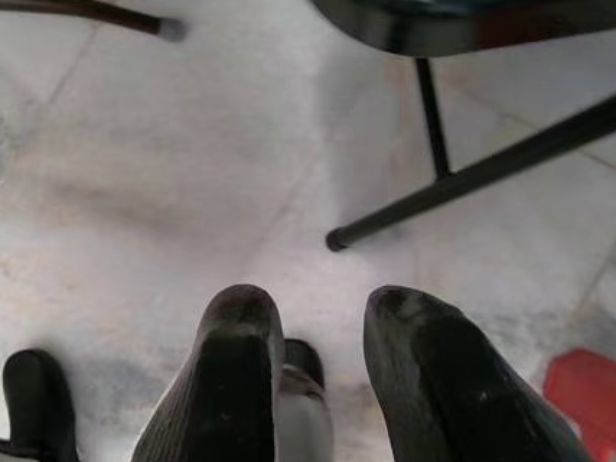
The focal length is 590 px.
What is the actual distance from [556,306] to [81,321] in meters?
0.540

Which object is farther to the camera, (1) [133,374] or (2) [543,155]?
(1) [133,374]

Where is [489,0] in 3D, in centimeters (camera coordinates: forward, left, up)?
(24.1, -7.1, 9.0)

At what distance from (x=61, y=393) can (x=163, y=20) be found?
466 millimetres

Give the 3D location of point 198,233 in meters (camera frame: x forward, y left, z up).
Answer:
(0.676, 0.129, -0.004)

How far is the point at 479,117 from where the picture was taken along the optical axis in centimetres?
67.8

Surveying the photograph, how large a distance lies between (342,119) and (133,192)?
262 mm

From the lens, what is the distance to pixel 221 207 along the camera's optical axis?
680mm

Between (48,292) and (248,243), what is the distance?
252 mm

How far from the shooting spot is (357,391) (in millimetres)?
640

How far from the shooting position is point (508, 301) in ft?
2.138

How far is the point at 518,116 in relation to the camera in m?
0.679

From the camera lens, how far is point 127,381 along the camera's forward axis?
0.654m

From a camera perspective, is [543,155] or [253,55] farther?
[253,55]

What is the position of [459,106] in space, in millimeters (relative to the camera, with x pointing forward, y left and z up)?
(681, -170, 139)

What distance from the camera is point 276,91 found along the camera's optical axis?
0.698 meters

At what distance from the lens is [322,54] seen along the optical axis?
0.701 meters

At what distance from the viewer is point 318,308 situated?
656 mm

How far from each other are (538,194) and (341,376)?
29.7 cm
